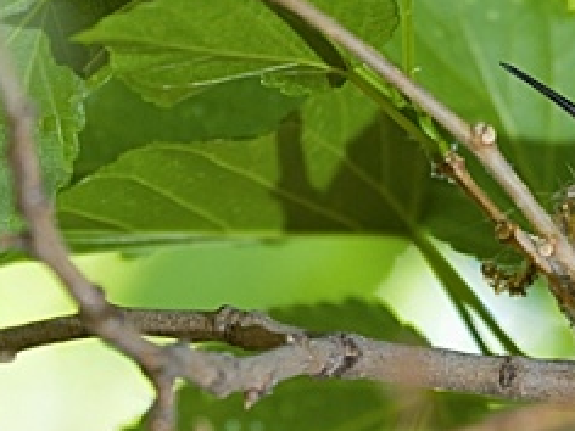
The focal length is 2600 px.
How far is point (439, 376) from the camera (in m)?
0.431
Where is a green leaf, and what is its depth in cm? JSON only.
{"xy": [257, 183], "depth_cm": 56.8}
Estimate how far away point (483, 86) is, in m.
0.607
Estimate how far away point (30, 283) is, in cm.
73.2
